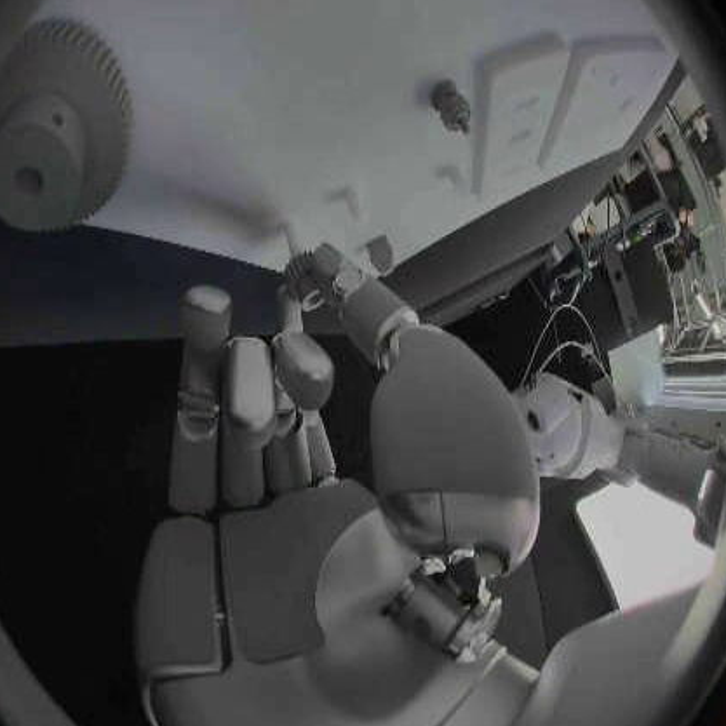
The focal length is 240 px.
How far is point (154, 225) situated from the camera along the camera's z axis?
7.4 centimetres

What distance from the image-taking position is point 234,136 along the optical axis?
6.3 cm

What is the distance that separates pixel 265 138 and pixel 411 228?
0.150 metres

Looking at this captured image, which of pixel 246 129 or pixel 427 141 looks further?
pixel 427 141

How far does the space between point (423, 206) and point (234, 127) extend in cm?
14.7

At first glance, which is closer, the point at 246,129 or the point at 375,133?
the point at 246,129

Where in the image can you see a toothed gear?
(46, 127)

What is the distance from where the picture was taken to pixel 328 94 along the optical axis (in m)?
0.065

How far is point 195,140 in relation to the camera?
5.5 centimetres

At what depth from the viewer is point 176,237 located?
3.50 inches

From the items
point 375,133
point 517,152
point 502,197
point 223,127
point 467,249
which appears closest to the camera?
point 223,127

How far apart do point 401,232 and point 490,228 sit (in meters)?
0.169

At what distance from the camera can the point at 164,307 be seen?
137 millimetres

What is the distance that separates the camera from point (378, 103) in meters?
0.075

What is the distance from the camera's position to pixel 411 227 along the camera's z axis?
19.2cm

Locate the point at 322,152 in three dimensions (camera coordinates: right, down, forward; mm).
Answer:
(-17, -77, 89)

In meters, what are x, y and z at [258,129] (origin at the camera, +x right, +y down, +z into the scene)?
(-0.038, -0.071, 0.066)

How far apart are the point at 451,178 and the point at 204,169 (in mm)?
152
